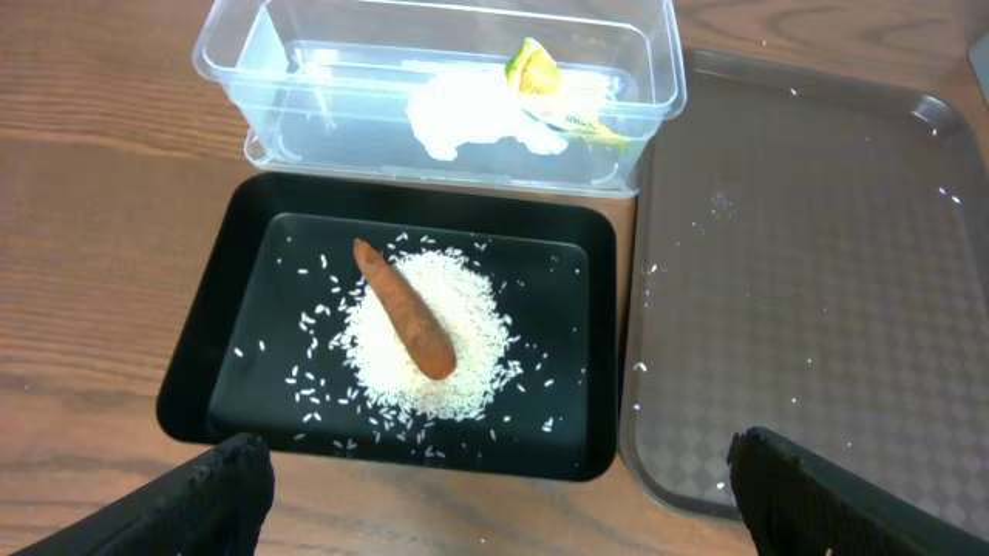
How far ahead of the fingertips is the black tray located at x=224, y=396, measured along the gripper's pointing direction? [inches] 7.5
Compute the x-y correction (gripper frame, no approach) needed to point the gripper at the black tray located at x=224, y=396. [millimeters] 180 to the left, then 142 down
